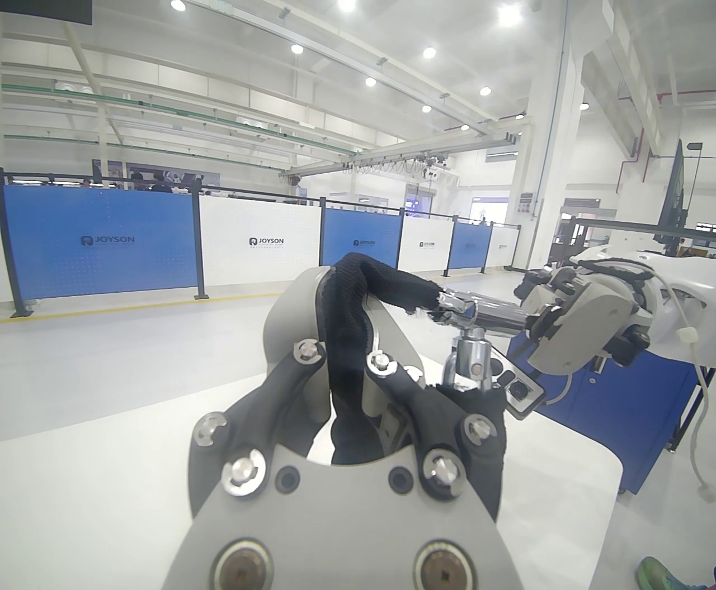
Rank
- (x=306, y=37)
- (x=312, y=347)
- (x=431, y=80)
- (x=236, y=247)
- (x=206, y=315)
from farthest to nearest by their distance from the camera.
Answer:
1. (x=431, y=80)
2. (x=306, y=37)
3. (x=236, y=247)
4. (x=206, y=315)
5. (x=312, y=347)

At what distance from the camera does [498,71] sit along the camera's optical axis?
4498 millimetres

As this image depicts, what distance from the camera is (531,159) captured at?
4.49m

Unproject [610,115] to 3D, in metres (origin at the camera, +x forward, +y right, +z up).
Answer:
(4.644, 5.078, 3.461)

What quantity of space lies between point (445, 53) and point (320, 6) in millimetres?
2180

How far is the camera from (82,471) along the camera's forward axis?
1.082 ft

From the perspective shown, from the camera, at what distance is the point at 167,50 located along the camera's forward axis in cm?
381.1

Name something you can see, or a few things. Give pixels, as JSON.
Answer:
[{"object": "lock", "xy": [481, 316]}]

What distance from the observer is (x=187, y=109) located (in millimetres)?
5001

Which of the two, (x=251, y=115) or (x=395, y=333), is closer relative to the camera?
(x=395, y=333)

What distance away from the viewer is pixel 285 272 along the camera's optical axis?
132.70 inches

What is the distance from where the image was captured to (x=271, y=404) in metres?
0.08

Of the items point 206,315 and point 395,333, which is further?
point 206,315

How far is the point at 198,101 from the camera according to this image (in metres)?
4.90

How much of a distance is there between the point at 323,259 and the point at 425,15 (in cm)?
387.6

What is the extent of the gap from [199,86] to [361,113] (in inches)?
129.21

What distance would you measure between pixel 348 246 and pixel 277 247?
101.2cm

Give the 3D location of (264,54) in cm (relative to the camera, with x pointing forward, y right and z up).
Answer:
(430.1, -141.2, 407.7)
